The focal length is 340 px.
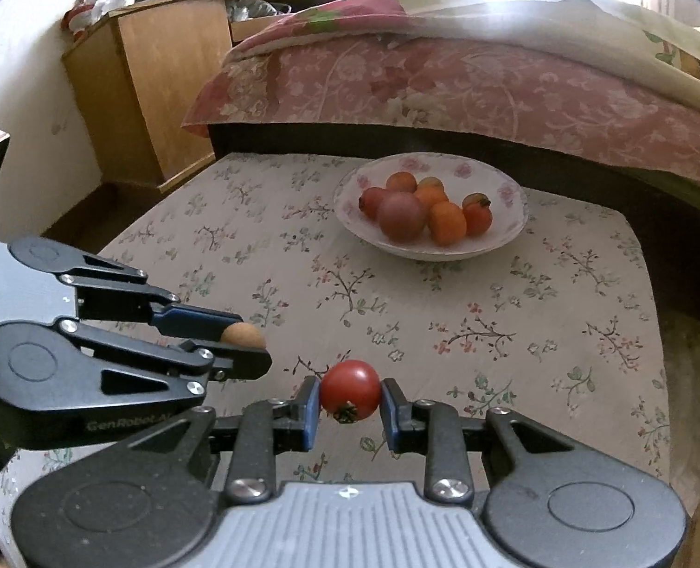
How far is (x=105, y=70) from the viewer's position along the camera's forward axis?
0.601 meters

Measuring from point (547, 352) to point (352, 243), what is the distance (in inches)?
7.46

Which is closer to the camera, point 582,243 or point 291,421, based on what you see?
point 291,421

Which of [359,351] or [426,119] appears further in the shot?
[426,119]

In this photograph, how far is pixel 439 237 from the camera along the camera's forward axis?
278 mm

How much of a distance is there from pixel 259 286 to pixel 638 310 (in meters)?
0.327

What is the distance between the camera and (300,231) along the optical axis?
1.102 feet

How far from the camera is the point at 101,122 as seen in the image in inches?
30.02

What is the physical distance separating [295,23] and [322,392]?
0.450 m

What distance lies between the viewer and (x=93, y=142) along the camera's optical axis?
2.835 feet

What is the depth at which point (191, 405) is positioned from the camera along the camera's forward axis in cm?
11.0

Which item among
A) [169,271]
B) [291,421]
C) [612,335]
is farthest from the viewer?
[169,271]

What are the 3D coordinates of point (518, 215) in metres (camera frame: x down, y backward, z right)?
(-0.063, -0.277, 0.149)

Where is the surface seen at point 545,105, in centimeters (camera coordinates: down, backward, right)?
(-19.4, -29.1, 20.8)

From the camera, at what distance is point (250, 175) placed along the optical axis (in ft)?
1.458

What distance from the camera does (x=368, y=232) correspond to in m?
0.301

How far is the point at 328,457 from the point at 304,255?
183 millimetres

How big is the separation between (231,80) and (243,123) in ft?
0.250

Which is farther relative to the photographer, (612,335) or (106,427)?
(612,335)

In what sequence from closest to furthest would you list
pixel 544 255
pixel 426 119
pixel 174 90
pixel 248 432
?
1. pixel 248 432
2. pixel 544 255
3. pixel 426 119
4. pixel 174 90

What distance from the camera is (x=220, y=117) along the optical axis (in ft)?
1.517

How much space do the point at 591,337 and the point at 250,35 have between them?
3.694 ft

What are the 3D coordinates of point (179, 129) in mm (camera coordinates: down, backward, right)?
(-425, -784, -455)
